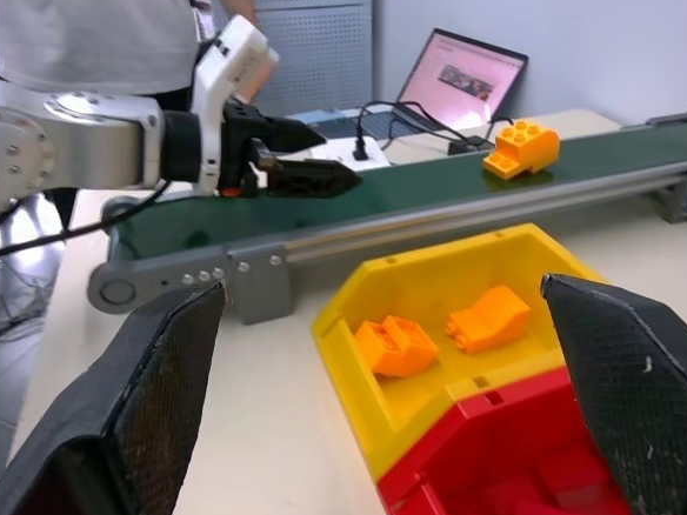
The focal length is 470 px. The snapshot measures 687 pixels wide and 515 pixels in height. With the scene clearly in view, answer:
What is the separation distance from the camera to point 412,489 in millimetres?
229

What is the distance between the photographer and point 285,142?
1.223 ft

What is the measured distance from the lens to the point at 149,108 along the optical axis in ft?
1.009

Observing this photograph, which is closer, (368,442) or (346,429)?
(368,442)

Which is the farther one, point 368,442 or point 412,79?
point 412,79

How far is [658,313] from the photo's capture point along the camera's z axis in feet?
0.244

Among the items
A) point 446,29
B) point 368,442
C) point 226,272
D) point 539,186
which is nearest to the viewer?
point 368,442

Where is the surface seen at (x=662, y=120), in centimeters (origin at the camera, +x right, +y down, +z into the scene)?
(39.2, -16.8, 56.3)

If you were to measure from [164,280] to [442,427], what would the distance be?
0.224 m

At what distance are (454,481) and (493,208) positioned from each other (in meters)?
0.241

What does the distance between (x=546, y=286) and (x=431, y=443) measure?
0.510 ft

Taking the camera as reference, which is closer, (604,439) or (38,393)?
(604,439)

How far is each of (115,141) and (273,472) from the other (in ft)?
0.753

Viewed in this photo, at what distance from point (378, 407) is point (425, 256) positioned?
11.3cm

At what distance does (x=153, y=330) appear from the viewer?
7.2 centimetres

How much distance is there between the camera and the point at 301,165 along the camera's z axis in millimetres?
340

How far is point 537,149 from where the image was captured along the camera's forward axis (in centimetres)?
43.3

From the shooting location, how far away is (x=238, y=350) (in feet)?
1.183

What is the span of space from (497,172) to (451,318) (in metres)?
0.167

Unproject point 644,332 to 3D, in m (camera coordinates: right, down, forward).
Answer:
(0.046, 0.011, 0.071)

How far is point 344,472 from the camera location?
0.930ft

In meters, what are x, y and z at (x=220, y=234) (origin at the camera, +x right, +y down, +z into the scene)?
(-0.098, -0.018, 0.369)

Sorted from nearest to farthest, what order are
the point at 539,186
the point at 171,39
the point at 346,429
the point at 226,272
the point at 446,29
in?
the point at 346,429
the point at 226,272
the point at 539,186
the point at 171,39
the point at 446,29
